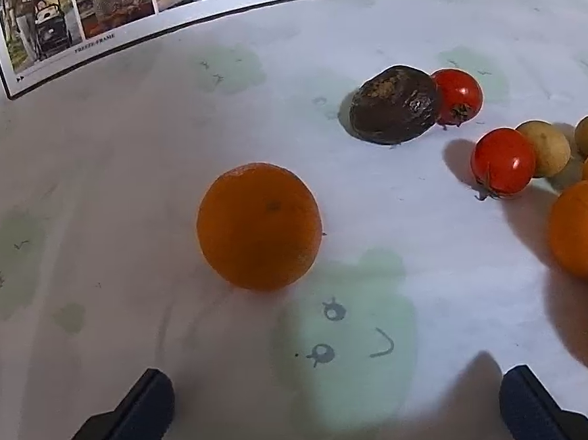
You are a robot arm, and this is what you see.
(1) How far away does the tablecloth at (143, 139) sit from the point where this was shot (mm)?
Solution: 189 millimetres.
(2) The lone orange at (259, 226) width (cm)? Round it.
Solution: 4 centimetres.
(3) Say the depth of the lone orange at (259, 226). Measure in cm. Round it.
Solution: 11 centimetres.
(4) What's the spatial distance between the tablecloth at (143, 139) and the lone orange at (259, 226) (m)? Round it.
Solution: 0.12 metres.
